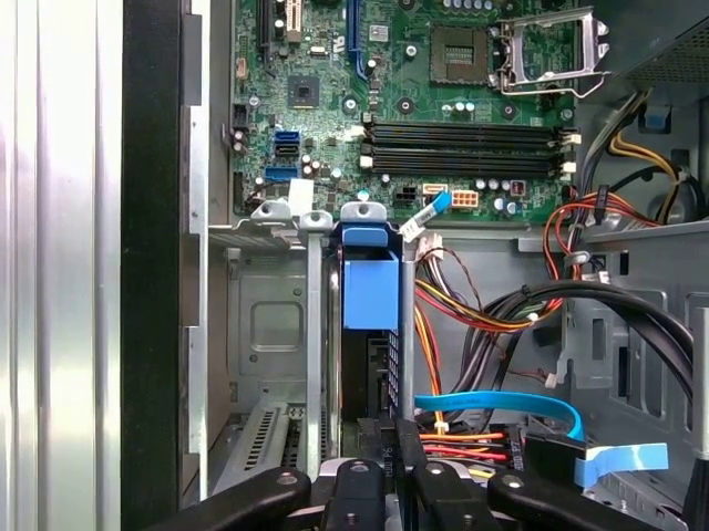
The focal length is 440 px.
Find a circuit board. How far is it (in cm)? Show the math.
Position in the image: (301, 82)
Opposite edges: (234, 111), (573, 111)
Apparent size = 573 - 234 = 339 px
Actual size ≈ 24.2 cm
Depth = focal length × actual size / apparent size = 440 × 24.2 / 339 = 31.4 cm
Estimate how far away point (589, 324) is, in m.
0.277
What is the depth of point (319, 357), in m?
0.168
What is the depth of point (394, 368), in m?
0.174
